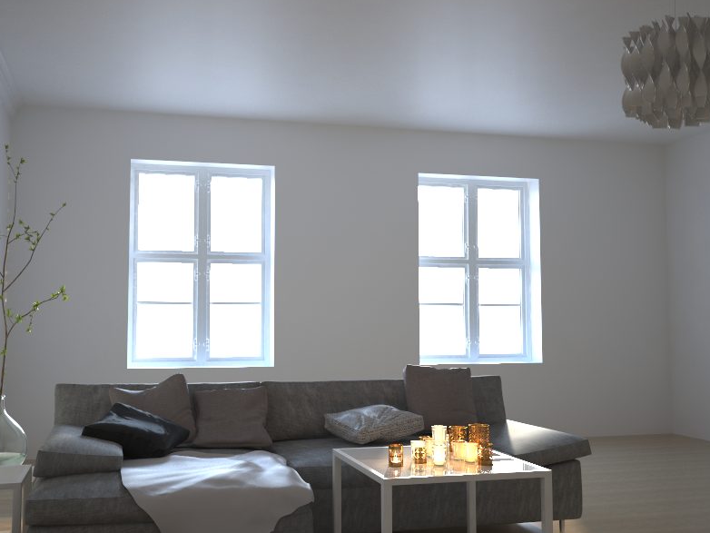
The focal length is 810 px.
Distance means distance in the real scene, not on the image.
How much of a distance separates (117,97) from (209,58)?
1.25 metres

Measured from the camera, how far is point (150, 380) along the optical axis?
647 centimetres

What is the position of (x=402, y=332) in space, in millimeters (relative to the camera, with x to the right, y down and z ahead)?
(419, 584, 7116)

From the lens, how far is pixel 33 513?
9.50 feet

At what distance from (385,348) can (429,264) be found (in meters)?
0.94

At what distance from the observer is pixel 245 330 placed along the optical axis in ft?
22.9

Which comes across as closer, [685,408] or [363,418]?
[363,418]

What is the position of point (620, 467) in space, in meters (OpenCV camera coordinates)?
(1.95, 1.48, 6.00)

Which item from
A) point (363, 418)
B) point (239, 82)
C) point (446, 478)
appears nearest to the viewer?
point (446, 478)

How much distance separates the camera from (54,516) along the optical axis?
290cm

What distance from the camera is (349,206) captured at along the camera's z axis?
705 centimetres

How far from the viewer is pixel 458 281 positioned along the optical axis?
7574 millimetres

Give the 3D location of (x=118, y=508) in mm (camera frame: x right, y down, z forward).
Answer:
(-880, 902, 2971)

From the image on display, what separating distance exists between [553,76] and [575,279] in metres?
2.50

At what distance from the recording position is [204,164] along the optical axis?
6.81 metres

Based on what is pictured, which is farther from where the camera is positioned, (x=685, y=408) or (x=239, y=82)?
(x=685, y=408)

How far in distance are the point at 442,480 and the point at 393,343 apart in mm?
4115

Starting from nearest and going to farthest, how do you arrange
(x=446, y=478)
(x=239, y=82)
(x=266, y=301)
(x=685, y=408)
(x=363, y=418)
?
(x=446, y=478)
(x=363, y=418)
(x=239, y=82)
(x=266, y=301)
(x=685, y=408)

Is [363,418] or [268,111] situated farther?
[268,111]

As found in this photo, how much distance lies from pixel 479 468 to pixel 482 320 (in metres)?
4.54

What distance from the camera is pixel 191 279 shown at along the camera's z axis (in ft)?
22.5

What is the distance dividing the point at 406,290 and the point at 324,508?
12.0 ft

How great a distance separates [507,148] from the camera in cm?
752
